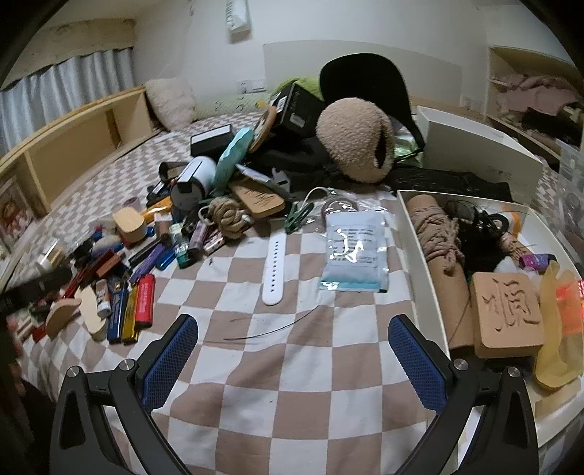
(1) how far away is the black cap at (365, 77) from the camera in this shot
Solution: 306 millimeters
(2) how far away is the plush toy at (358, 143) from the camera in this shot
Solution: 304 millimeters
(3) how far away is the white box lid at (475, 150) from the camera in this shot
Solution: 303 millimeters
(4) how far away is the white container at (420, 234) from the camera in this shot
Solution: 206 millimeters
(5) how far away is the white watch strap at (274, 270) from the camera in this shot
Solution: 238 millimeters
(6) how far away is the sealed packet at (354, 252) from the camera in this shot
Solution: 223 millimeters
